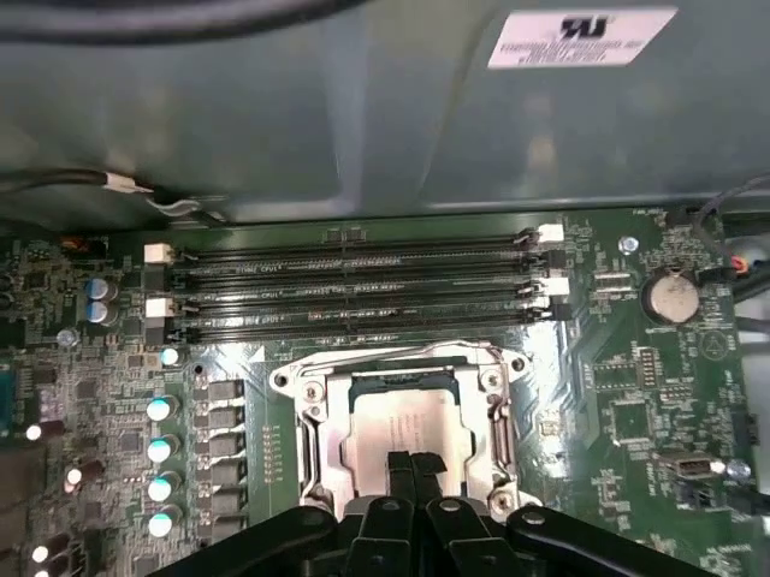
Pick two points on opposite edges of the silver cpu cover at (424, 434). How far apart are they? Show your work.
Real size ≈ 8.2 cm
Edge pixels: (299, 443), (513, 428)
Size in the image = √((513 − 299)² + (443 − 428)²) = 215 px
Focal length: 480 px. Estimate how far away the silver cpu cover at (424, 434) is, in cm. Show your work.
Distance = focal length × real size / size in the image = 480 × 8.2 / 215 = 18.3 cm
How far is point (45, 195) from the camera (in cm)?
14.4
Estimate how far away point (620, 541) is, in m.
0.098
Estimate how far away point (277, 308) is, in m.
0.189
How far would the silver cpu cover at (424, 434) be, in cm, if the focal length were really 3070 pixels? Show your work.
Distance = focal length × real size / size in the image = 3070 × 8.2 / 215 = 117.1 cm
